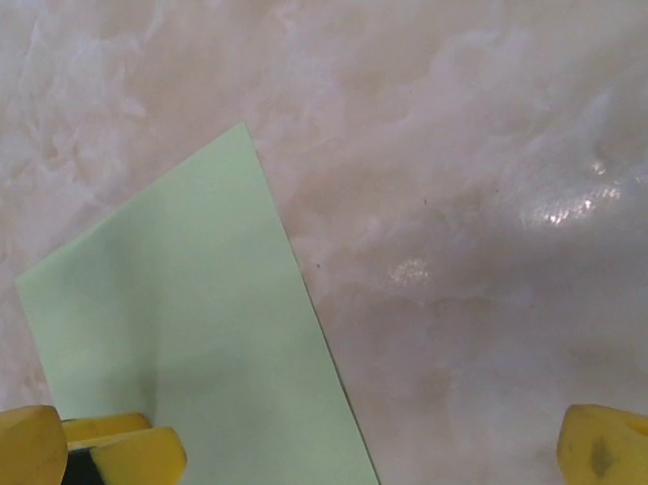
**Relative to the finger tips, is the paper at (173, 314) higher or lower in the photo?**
higher

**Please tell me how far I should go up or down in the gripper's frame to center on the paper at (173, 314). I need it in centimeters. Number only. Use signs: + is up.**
-5.1

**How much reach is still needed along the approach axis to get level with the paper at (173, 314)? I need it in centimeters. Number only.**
11.3

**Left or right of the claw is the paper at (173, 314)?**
left

